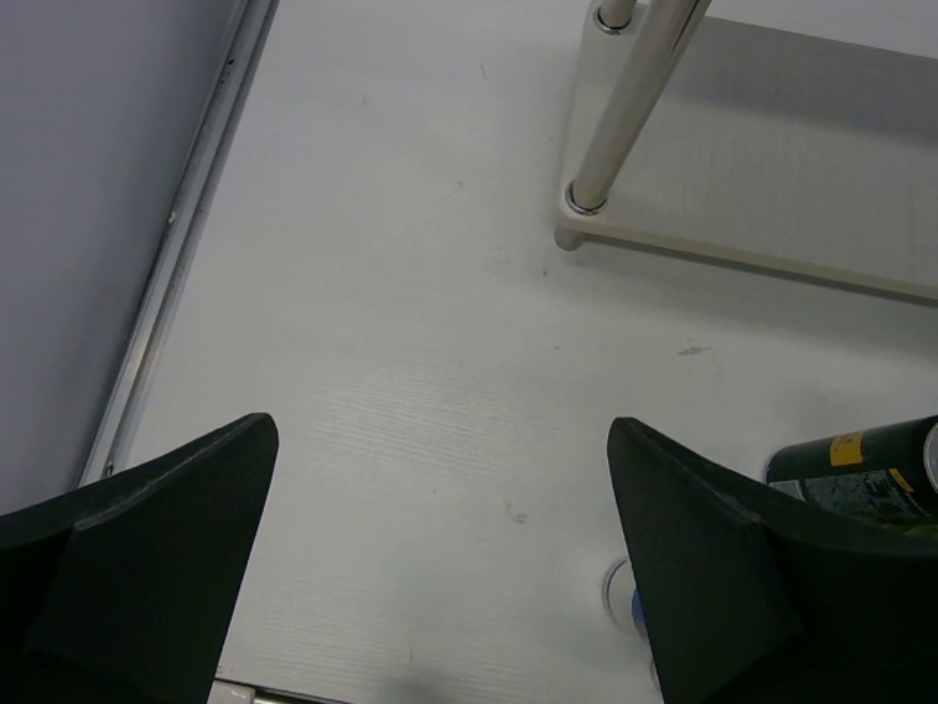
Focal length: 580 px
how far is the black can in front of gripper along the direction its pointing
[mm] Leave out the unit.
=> 67
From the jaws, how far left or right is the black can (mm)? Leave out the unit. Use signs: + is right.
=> +229
